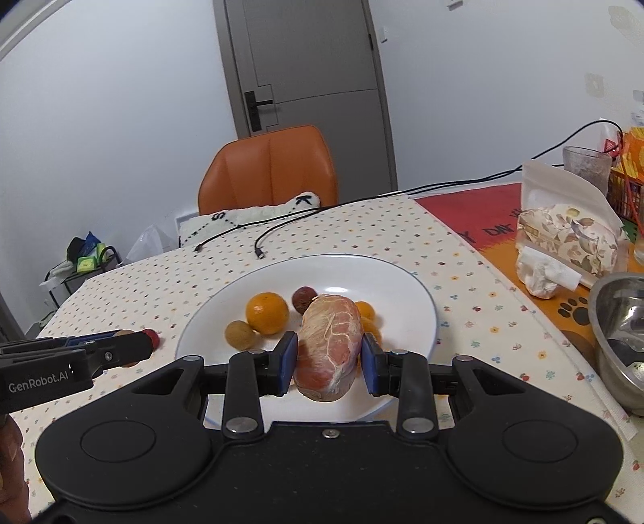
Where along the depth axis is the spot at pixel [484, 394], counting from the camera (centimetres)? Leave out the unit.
6.4
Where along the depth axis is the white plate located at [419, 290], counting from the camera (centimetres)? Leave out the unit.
23.7
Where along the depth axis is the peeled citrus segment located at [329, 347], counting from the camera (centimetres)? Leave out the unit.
12.8
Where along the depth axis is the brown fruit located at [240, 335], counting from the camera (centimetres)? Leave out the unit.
24.6
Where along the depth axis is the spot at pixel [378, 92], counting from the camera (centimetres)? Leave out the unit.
157.0
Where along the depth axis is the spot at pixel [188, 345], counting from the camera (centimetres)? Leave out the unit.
22.6
